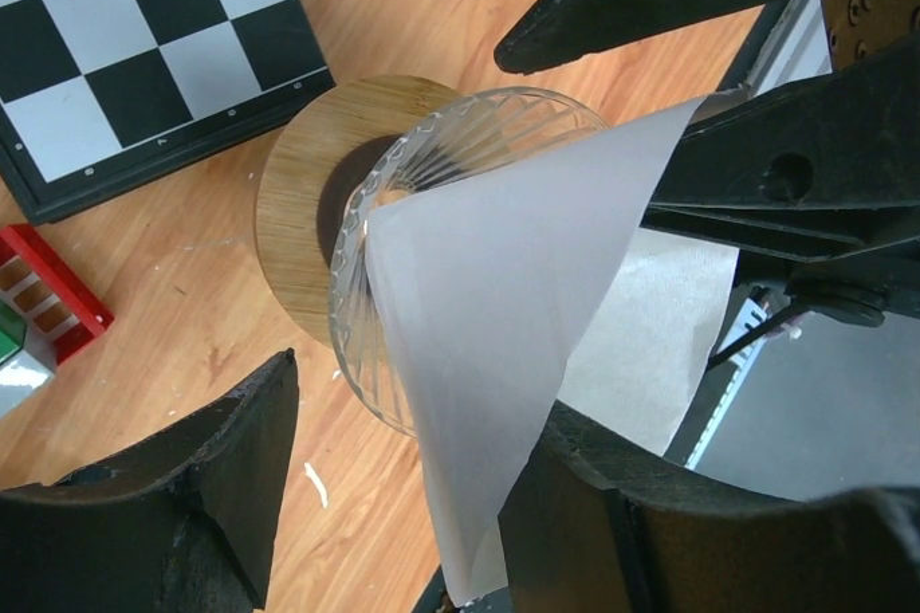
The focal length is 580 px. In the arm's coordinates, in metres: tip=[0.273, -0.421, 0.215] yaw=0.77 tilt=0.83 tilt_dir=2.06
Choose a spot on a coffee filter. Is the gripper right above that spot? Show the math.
Coffee filter: at (515, 278)
Going straight down, the gripper lands at: (391, 364)
Gap right in the image ≈ 0.011 m
Gap up in the image ≈ 0.026 m
Image right, in the arm's axes = (cos(yaw), sin(yaw)) = (cos(0.77), sin(0.77)) = (0.718, 0.696)
Image up, in the arm's axes = (-sin(yaw), cos(yaw)) = (-0.696, 0.718)
Move = gap right × image right + gap up × image up = 0.011 × (0.718, 0.696) + 0.026 × (-0.696, 0.718) = (-0.010, 0.026) m
Goal = tip + move = (0.273, -0.421) + (-0.010, 0.026) = (0.263, -0.395) m
Distance to move = √((-0.010)² + 0.026²) = 0.028 m
Lined up (within 0.02 m)? 0.028 ≥ 0.02, so no
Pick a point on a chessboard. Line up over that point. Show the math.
Chessboard: at (99, 65)
Going straight down, the gripper lands at: (391, 364)
Gap right in the image ≈ -0.091 m
Gap up in the image ≈ 0.108 m
Image right, in the arm's axes = (cos(yaw), sin(yaw)) = (cos(0.77), sin(0.77)) = (0.718, 0.696)
Image up, in the arm's axes = (-sin(yaw), cos(yaw)) = (-0.696, 0.718)
Move = gap right × image right + gap up × image up = -0.091 × (0.718, 0.696) + 0.108 × (-0.696, 0.718) = (-0.141, 0.014) m
Goal = tip + move = (0.273, -0.421) + (-0.141, 0.014) = (0.132, -0.407) m
Distance to move = √((-0.141)² + 0.014²) = 0.142 m
Lined up before moving (within 0.02 m)? 0.142 ≥ 0.02, so no
